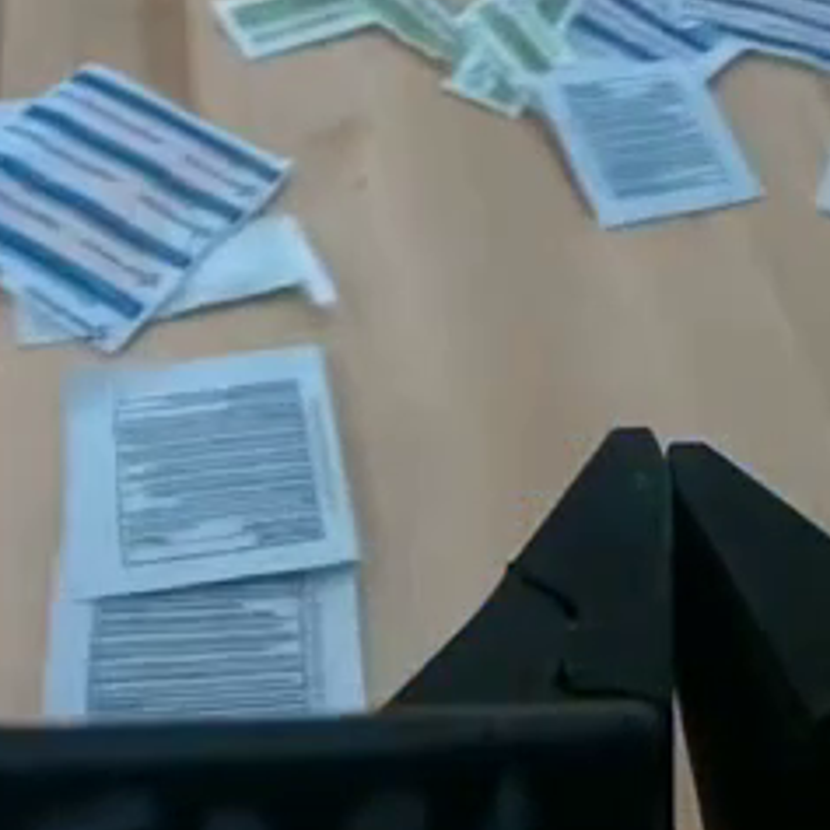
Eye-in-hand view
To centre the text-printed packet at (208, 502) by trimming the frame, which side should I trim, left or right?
right
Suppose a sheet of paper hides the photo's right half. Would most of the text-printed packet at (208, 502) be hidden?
no
